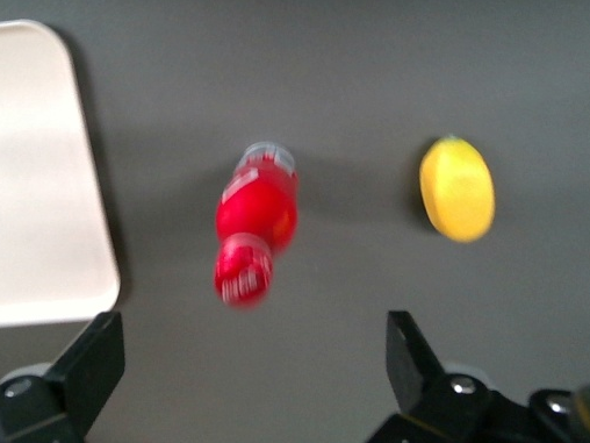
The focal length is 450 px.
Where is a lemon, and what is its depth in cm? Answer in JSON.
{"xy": [457, 188], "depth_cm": 33.4}
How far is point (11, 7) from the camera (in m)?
0.35
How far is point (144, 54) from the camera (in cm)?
35.5
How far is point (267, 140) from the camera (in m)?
0.37
